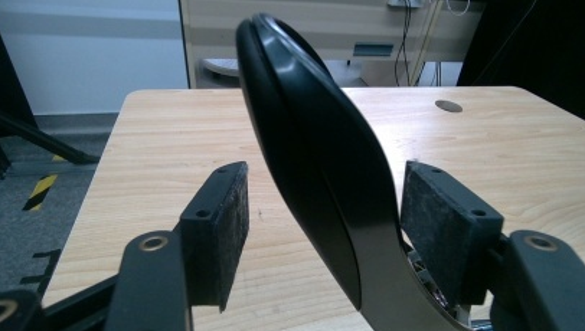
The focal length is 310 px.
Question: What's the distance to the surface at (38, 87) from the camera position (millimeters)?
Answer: About 1264 mm.

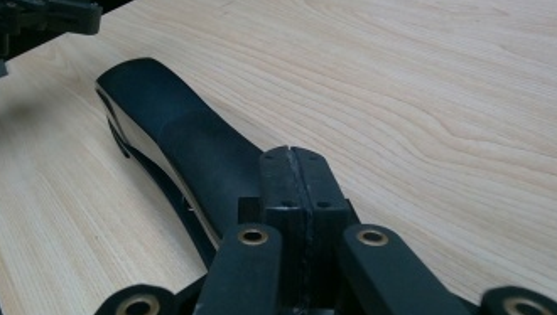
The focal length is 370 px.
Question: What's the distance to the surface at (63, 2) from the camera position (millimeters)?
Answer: About 266 mm.

